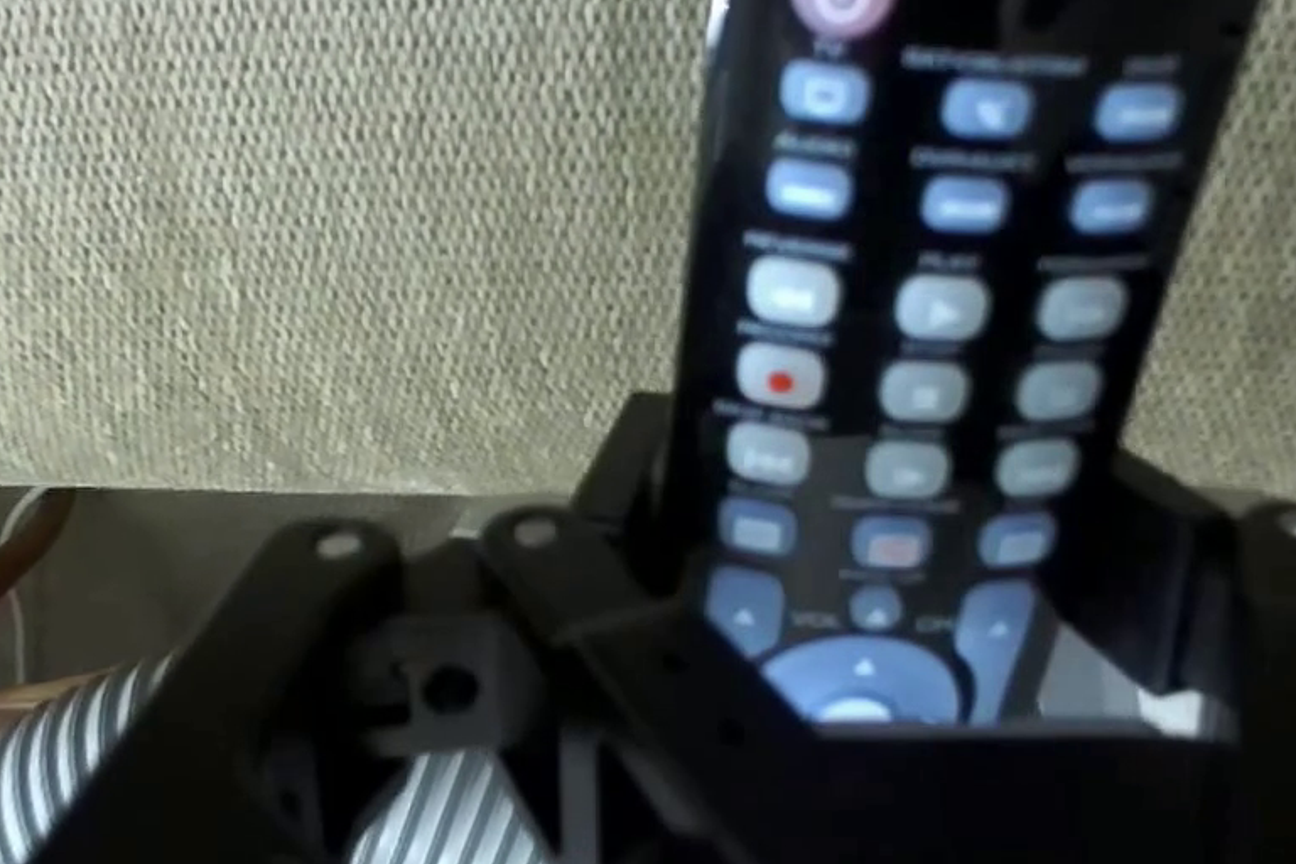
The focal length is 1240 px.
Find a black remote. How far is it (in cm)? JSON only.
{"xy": [942, 184], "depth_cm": 11.3}
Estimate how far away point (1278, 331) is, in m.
0.25
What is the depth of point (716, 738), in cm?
8.7
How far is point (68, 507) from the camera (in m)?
1.26
